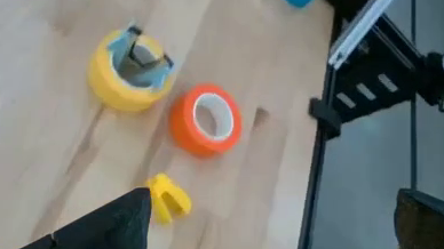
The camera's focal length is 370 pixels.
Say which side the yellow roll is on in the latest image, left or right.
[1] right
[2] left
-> 2
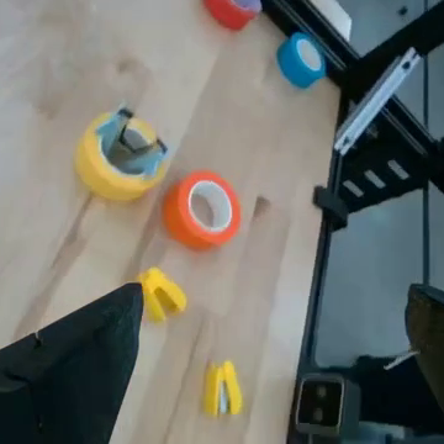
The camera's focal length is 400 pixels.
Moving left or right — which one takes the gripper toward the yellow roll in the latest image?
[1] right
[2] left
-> 2
